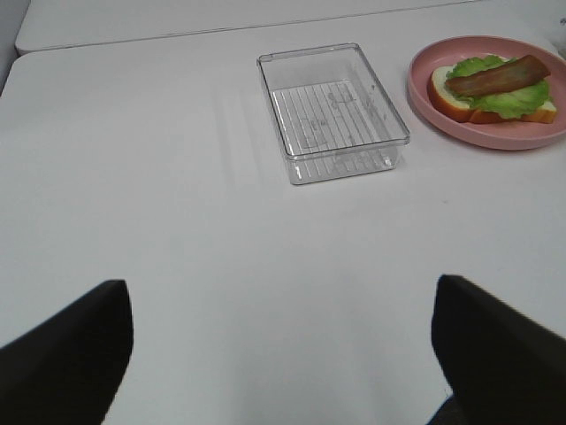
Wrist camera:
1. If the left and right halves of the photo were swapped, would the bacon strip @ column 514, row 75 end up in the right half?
no
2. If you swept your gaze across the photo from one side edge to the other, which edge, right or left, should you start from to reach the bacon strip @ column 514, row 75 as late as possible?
left
